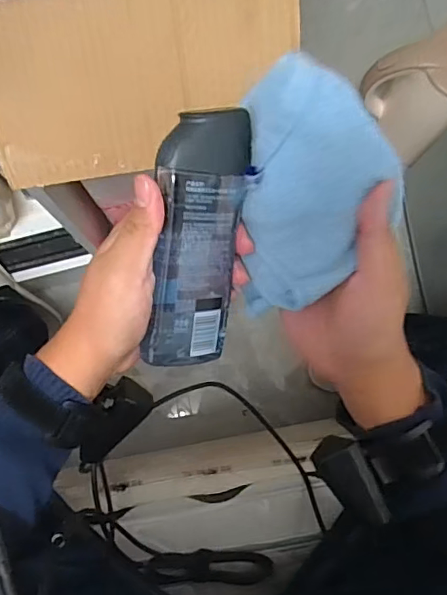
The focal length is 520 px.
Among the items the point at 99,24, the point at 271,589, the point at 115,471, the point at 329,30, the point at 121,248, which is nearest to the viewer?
the point at 121,248

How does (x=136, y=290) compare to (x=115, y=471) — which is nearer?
(x=136, y=290)

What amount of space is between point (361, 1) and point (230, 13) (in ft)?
2.798

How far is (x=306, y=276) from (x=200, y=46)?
0.192 meters

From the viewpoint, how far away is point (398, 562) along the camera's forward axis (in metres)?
0.426

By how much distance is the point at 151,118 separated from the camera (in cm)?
41.8

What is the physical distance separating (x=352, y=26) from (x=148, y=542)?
105.5 centimetres

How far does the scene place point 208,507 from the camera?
514 millimetres

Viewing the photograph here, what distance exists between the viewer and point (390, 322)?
345 millimetres

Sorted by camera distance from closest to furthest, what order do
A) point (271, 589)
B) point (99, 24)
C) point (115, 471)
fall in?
point (99, 24)
point (271, 589)
point (115, 471)

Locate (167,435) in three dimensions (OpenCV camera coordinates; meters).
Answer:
(-0.107, 0.266, 0.980)

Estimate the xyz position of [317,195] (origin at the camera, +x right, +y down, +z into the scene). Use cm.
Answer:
(5.8, -6.2, 33.0)

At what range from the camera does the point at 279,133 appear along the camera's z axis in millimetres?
325

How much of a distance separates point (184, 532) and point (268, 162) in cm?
36.8

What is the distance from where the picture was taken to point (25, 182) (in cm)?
42.0

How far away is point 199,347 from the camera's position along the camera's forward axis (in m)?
0.373

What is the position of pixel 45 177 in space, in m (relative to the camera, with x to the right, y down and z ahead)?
(-0.142, -0.094, 0.422)

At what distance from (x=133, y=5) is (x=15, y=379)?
0.275 metres

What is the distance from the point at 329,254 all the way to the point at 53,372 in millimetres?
196

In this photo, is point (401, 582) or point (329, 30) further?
point (329, 30)

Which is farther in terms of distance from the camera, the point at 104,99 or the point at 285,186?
the point at 104,99

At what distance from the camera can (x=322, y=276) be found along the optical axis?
0.347 metres

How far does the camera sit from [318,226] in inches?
13.32
